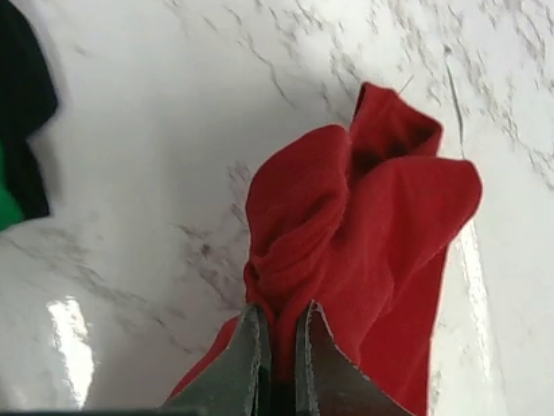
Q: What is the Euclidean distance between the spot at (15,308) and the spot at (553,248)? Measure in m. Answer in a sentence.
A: The actual distance between the spot at (15,308) and the spot at (553,248) is close to 0.353 m.
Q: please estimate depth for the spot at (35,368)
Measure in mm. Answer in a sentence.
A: In this image, the depth of the spot at (35,368) is roughly 288 mm.
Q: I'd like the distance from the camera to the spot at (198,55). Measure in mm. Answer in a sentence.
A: The estimated depth of the spot at (198,55) from the camera is 312 mm.
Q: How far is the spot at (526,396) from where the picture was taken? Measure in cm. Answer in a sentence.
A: The spot at (526,396) lies at roughly 36.5 cm from the camera.
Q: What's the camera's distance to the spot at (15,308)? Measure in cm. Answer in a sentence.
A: Along the camera's viewing axis, the spot at (15,308) is 28.6 cm out.
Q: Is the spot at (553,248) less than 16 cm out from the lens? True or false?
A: false
